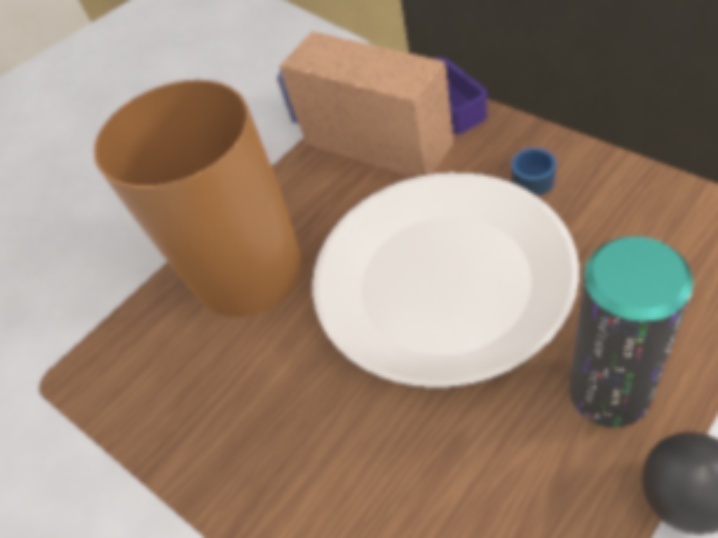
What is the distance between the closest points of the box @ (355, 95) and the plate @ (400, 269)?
0.014 m
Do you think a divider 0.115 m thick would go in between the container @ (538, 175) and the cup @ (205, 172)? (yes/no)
Yes
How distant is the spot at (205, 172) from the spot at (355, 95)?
0.180 m
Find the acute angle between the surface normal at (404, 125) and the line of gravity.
90 deg
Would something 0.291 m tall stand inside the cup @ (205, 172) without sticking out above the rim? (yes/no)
No
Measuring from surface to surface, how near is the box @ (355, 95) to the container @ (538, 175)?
0.065 m
